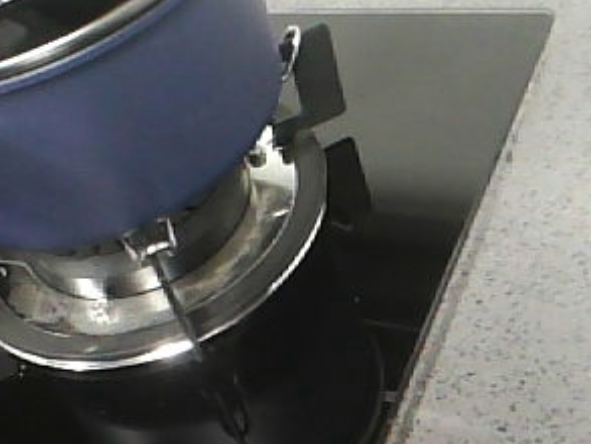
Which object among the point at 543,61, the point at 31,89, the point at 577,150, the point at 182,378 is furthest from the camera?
the point at 543,61

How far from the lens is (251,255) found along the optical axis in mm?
419

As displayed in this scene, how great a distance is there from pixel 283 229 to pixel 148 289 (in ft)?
0.212

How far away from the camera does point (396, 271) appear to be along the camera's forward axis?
407mm

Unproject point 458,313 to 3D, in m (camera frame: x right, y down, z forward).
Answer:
(0.063, 0.036, 0.389)

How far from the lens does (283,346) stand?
1.286 ft

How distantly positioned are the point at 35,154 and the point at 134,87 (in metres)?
0.040

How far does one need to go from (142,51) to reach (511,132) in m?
0.200

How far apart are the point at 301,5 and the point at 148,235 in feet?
0.840

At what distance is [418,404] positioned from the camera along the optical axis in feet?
1.188

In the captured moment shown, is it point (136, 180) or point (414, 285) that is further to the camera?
point (414, 285)

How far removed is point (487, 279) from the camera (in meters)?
0.398

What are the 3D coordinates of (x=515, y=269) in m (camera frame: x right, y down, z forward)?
(0.086, 0.019, 0.399)

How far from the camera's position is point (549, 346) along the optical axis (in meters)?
0.369

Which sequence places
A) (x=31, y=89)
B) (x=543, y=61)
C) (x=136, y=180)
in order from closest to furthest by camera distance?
(x=31, y=89) < (x=136, y=180) < (x=543, y=61)

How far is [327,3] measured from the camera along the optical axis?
57.5cm

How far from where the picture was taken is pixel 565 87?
47.2 cm

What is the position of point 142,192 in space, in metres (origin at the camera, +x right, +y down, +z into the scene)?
(-0.055, -0.010, 0.349)

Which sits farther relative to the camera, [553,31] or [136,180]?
[553,31]

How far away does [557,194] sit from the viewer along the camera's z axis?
42.3cm

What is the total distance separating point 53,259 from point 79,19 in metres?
0.128

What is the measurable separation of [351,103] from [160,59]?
183mm

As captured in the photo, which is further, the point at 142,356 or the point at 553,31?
the point at 553,31
